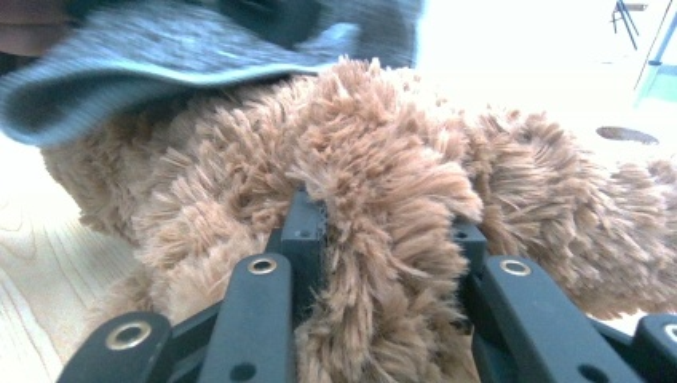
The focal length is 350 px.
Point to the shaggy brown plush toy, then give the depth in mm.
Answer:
(384, 184), 82 mm

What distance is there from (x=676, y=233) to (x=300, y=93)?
107 millimetres

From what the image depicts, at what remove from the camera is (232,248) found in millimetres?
89

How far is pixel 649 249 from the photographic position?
0.289 ft

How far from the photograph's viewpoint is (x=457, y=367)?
0.239 ft

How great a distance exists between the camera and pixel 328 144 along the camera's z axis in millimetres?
88

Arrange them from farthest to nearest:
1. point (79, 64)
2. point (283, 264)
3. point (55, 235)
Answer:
1. point (55, 235)
2. point (79, 64)
3. point (283, 264)

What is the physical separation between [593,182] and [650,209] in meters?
0.02

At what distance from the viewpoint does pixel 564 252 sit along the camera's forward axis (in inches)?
3.51

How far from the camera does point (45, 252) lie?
212 mm

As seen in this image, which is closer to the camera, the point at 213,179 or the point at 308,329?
the point at 308,329

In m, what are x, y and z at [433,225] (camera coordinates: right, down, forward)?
(0.021, 0.008, 0.076)

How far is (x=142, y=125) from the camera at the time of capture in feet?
0.44

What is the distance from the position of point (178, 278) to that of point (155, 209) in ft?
0.10

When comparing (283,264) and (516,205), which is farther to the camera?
(516,205)

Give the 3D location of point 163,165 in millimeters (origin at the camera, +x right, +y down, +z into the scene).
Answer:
(-58, -9, 114)

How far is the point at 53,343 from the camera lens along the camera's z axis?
0.527 ft
